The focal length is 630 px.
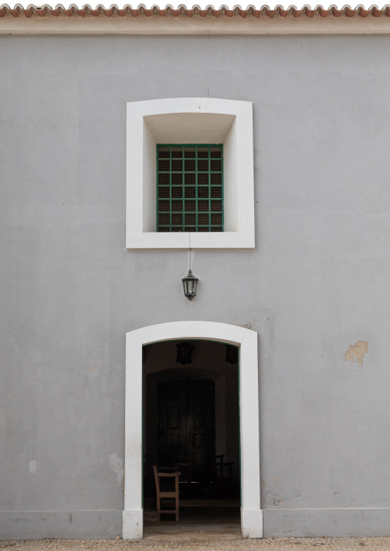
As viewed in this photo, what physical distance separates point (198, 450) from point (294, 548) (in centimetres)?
589

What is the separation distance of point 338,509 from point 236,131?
491 cm

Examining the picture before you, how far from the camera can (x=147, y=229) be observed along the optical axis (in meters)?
8.30

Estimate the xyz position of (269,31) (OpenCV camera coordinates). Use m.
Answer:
(1.00, -3.24, 8.40)

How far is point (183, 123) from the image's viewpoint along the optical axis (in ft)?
27.7

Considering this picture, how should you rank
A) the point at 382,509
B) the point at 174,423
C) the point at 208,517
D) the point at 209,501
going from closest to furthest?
1. the point at 382,509
2. the point at 208,517
3. the point at 209,501
4. the point at 174,423

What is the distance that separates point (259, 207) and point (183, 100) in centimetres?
173

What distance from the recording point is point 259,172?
8227 mm

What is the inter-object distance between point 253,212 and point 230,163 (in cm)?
83

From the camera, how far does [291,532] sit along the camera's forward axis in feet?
25.0

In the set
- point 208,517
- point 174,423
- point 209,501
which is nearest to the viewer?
point 208,517

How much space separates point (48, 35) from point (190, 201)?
290cm

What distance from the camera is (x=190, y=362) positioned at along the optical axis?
1252 centimetres

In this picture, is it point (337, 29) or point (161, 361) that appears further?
point (161, 361)

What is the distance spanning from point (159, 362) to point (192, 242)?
4.92m

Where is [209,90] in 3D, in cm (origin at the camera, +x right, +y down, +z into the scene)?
(19, -244, 833)

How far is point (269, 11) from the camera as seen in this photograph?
8148mm

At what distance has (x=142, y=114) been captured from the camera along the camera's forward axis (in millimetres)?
8219

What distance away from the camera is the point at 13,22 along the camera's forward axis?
832 cm

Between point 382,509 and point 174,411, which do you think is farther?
point 174,411

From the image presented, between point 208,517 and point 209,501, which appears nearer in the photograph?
point 208,517

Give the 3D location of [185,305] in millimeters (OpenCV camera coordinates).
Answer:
(-122, 384, 8000)

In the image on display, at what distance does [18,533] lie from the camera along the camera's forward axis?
759 centimetres
